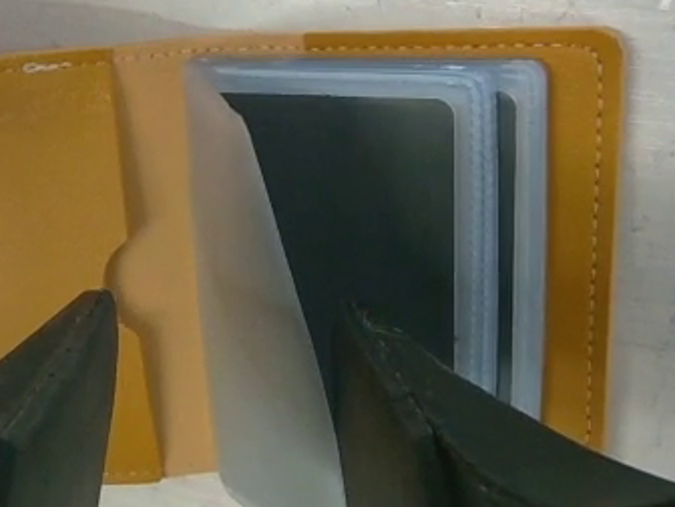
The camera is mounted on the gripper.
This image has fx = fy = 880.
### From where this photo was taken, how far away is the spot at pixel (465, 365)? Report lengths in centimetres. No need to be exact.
About 17cm.

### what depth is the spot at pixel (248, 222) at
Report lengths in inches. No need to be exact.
Somewhere near 7in.

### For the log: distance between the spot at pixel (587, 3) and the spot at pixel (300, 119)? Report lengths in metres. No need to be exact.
Close to 0.05m.

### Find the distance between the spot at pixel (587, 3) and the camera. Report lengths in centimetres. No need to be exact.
The camera is 15cm from the spot at pixel (587, 3).

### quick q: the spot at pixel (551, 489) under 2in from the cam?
nope

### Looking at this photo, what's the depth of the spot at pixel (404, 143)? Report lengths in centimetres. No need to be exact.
I'd estimate 16cm.

